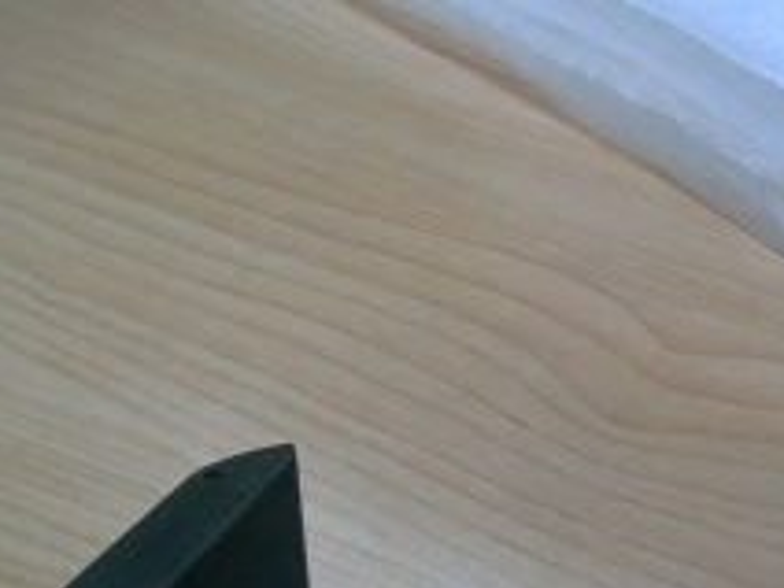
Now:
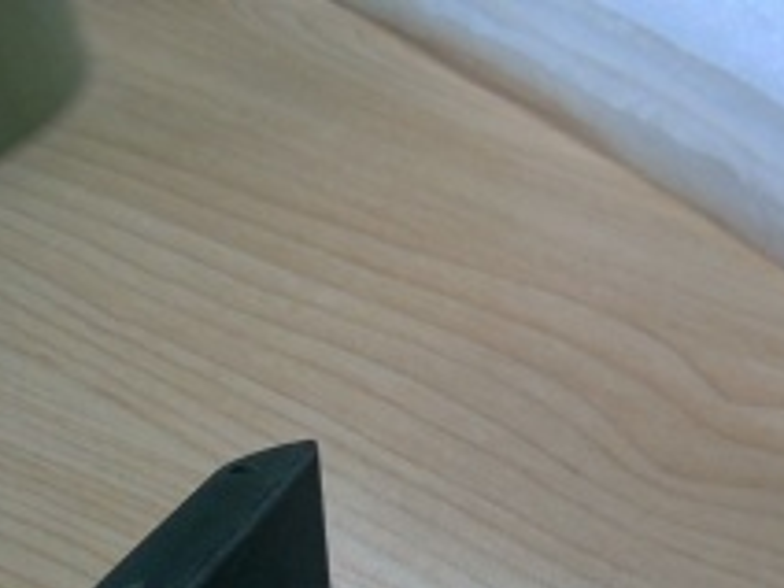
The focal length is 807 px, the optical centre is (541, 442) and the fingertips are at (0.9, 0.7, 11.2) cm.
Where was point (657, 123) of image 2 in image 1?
[605, 80]
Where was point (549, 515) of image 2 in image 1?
[495, 467]
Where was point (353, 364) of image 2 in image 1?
[299, 326]
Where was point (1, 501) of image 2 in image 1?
out of view
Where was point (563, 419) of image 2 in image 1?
[511, 374]
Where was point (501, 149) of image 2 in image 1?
[449, 112]
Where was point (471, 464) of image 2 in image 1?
[418, 420]
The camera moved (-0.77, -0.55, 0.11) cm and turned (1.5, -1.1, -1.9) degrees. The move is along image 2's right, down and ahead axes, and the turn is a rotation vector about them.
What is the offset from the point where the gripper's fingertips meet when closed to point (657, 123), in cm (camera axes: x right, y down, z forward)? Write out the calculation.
Match in image 1: (605, 80)
Lens distortion: small
Corrected for the turn = (605, 80) rotated by (-1.5, 1.1, 1.9) degrees = (631, 107)
Parallax in x = 631 - 657 = -26 px
Pixels from centre = 631 - 541 = 90 px
Depth = (focal length × move right - pixels from centre × move ahead) / parallax = (807 × (-0.77) - 90 × 0.11) / (-26) = (-621.39 - 9.9) / (-26) = -631.29 / (-26) = 24.3 cm
Right of the camera = (x - centre x) × depth / focal length = (657 - 541) × 24.3 / 807 = 3.5 cm
Down from the camera = (y - centre y) × depth / focal length = (123 - 442) × 24.3 / 807 = -9.6 cm
Offset = (right, down, depth) - fingertips = (3.5, -9.6, 24.3) - (0.9, 0.7, 11.2) = (2.6, -10.3, 13.1) cm
Would closing now pinch that exact spot? no
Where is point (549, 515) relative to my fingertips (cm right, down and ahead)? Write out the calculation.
Match in image 1: (495, 467)
Lens distortion: small
Corrected for the turn = (495, 467) rotated by (-1.5, 1.1, 1.9) degrees = (509, 487)
Parallax in x = 509 - 549 = -40 px
Pixels from centre = 509 - 541 = -32 px
Depth = (focal length × move right - pixels from centre × move ahead) / parallax = (807 × (-0.77) - (-32) × 0.11) / (-40) = (-621.39 - (-3.52)) / (-40) = -617.87 / (-40) = 15.4 cm
Right of the camera = (x - centre x) × depth / focal length = (549 - 541) × 15.4 / 807 = 0.2 cm
Down from the camera = (y - centre y) × depth / focal length = (515 - 442) × 15.4 / 807 = 1.4 cm
Offset = (right, down, depth) - fingertips = (0.2, 1.4, 15.4) - (0.9, 0.7, 11.2) = (-0.7, 0.7, 4.2) cm
Would closing now pinch that exact spot? no
